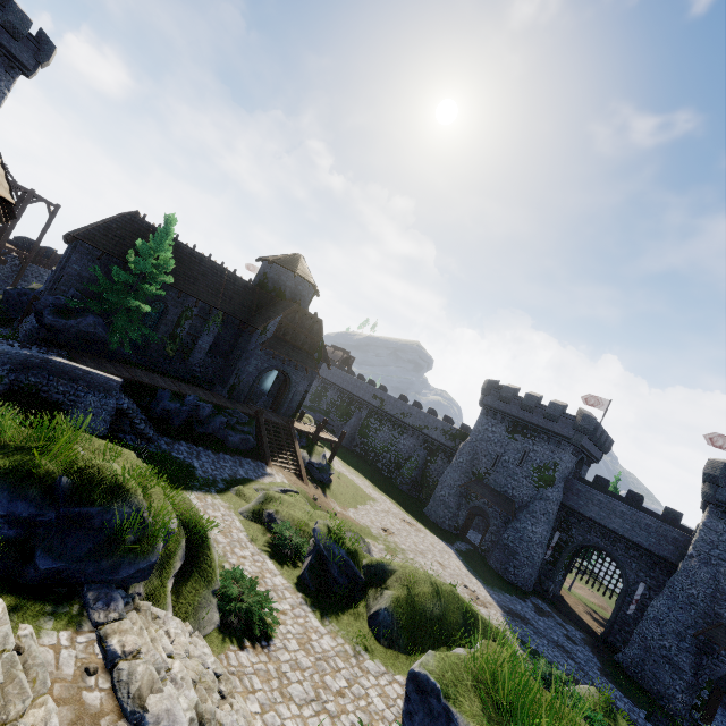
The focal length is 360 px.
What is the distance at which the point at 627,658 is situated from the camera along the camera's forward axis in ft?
88.2

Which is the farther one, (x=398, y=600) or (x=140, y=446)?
(x=140, y=446)

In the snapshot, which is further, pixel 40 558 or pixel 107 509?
pixel 107 509

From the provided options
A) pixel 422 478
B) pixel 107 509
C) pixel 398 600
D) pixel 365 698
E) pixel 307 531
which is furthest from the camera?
pixel 422 478

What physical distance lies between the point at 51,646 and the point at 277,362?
83.5 feet

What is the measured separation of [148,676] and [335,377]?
194ft

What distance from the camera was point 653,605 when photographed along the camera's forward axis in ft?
90.1

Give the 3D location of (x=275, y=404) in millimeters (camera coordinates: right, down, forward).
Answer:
(-7962, 3750, 32875)

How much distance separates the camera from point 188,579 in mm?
8812

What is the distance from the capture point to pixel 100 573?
6164 millimetres

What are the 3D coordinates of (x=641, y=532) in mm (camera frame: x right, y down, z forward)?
(24130, 14695, 31453)

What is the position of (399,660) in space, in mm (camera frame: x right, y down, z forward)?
(1122, 9062, 11047)

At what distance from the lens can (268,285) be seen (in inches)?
1266

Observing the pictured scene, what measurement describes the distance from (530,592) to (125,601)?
121ft

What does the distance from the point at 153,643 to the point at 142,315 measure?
79.0 ft

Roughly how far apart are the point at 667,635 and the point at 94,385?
39.8 meters

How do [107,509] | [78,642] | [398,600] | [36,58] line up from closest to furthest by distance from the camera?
[78,642] < [107,509] < [398,600] < [36,58]

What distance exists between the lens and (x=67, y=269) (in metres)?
22.2

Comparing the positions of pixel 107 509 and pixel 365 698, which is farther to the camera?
pixel 365 698

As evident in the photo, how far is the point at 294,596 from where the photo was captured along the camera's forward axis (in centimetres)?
1188

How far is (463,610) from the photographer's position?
14.2 meters

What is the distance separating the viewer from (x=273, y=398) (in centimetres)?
3259

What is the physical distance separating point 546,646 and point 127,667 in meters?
27.7
